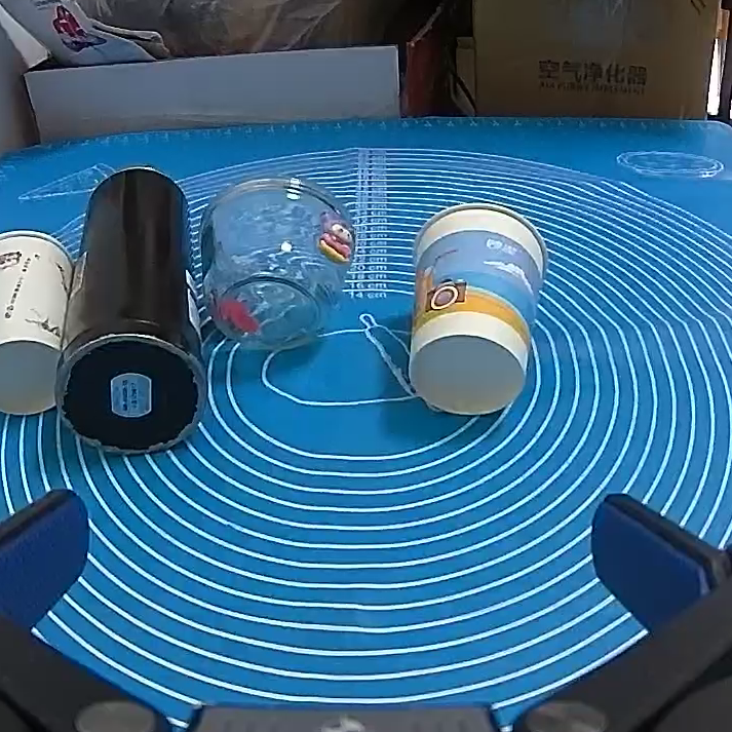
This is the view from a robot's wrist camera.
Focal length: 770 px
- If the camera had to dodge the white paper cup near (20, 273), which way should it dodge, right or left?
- Right.
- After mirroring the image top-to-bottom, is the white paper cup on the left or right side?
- Left.
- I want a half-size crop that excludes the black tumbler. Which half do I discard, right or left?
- Left.
